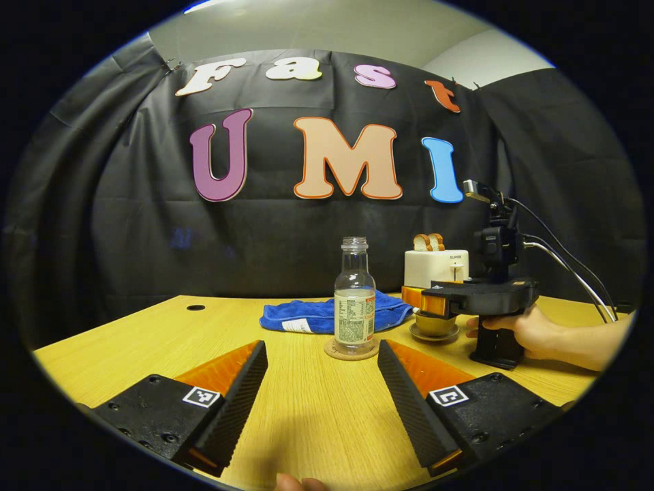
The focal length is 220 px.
point [343, 211] camera depth ... 652 mm
point [395, 179] camera depth ... 667 mm
point [439, 126] camera depth ... 680 mm
point [476, 128] camera depth ... 672 mm
point [369, 234] camera depth ... 666 mm
